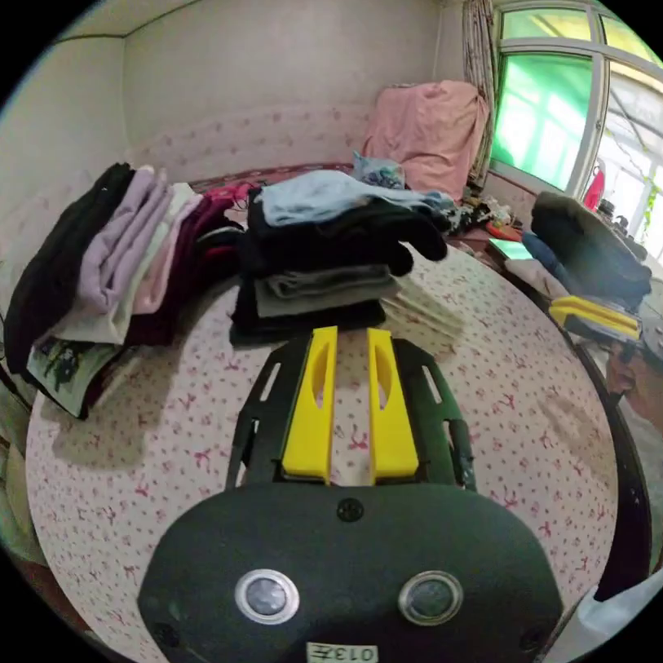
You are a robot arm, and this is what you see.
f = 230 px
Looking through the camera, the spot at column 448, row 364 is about 339mm away.
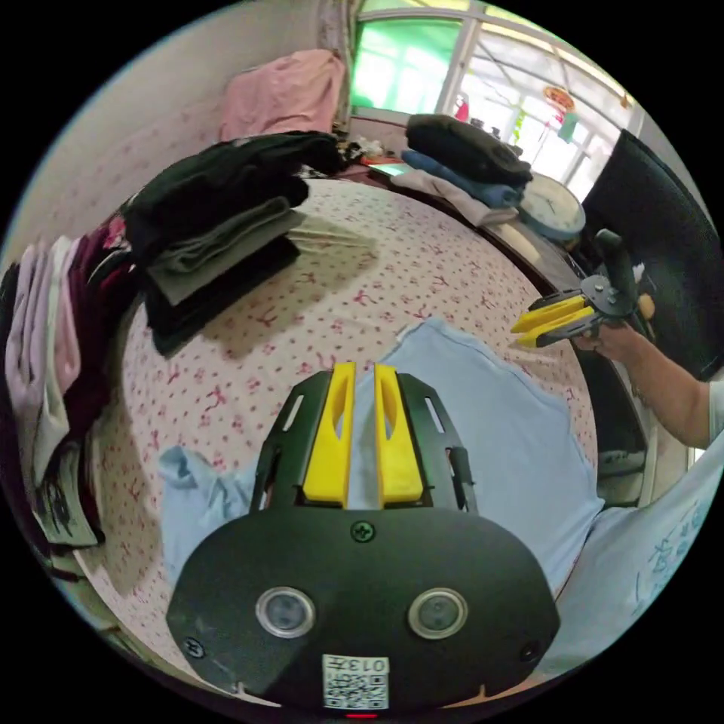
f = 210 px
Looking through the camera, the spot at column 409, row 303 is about 313mm away.
